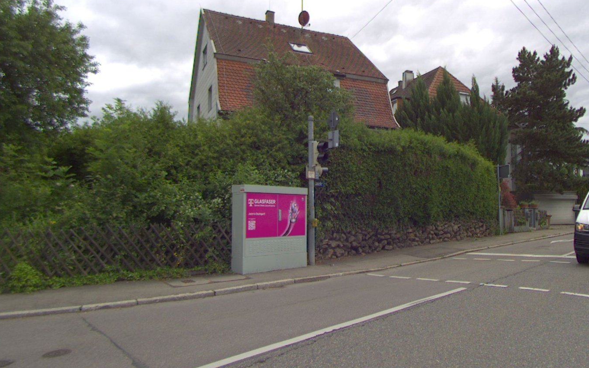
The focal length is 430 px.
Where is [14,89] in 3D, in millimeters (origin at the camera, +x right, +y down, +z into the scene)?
(-7053, -2316, 11527)

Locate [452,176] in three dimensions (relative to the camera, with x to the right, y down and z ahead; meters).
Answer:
(6.27, -0.29, 16.46)

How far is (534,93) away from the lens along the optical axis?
91.3 ft

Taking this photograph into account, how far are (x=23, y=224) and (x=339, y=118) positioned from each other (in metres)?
8.08

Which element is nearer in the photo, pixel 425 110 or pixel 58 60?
pixel 58 60

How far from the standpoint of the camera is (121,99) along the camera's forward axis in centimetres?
1246

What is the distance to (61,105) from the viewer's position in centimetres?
1146

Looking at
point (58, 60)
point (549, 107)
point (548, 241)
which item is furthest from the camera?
point (549, 107)

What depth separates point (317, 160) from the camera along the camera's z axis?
11.3 metres

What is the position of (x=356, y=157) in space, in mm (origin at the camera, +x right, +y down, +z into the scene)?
(1847, -756, 12500)

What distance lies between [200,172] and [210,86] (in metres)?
12.5

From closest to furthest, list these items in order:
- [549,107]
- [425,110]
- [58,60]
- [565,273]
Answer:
[565,273] < [58,60] < [425,110] < [549,107]

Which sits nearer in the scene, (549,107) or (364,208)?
(364,208)

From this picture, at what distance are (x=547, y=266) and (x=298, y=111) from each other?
23.8 ft

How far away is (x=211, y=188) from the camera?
1066cm

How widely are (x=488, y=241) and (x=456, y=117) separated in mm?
9011

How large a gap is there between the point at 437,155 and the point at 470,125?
834 centimetres

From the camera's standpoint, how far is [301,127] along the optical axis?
1185 cm

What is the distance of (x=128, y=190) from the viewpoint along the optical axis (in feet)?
32.0

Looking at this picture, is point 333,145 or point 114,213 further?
point 333,145

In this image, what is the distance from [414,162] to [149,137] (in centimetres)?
830

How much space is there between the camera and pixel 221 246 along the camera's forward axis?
9.92 metres

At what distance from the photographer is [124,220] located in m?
9.42
